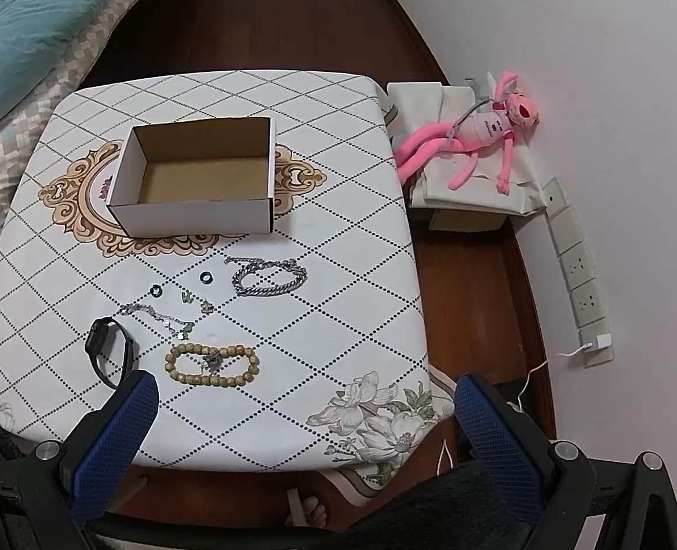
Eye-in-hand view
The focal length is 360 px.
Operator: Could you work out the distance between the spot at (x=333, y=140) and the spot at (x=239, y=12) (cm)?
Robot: 143.5 cm
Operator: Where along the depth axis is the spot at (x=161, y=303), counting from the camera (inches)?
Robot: 13.8 in
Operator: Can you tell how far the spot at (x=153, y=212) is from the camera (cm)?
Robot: 33.2 cm
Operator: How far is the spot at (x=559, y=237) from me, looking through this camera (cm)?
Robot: 73.7 cm
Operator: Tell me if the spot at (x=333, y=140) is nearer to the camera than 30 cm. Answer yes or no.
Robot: No
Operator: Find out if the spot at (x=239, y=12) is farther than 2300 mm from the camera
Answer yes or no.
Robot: No
